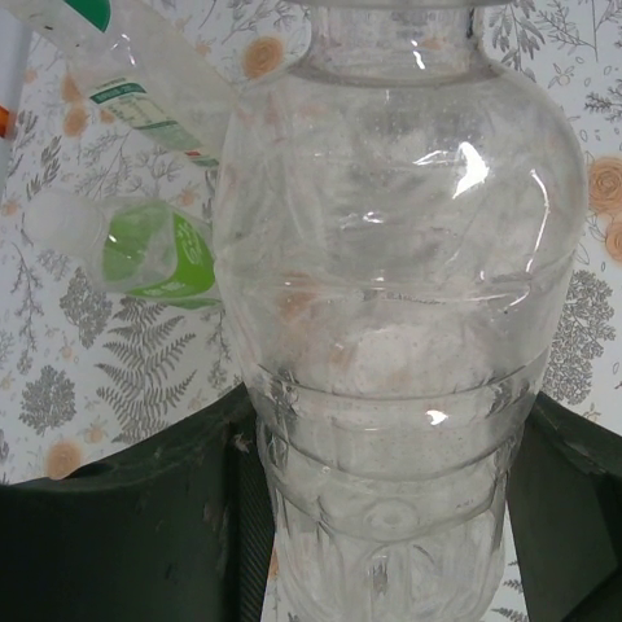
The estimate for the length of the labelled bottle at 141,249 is 4.3 inches.
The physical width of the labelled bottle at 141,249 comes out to 2.3 inches.
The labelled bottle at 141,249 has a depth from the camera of 11.7 inches.
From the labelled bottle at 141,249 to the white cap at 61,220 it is 1.7 inches.
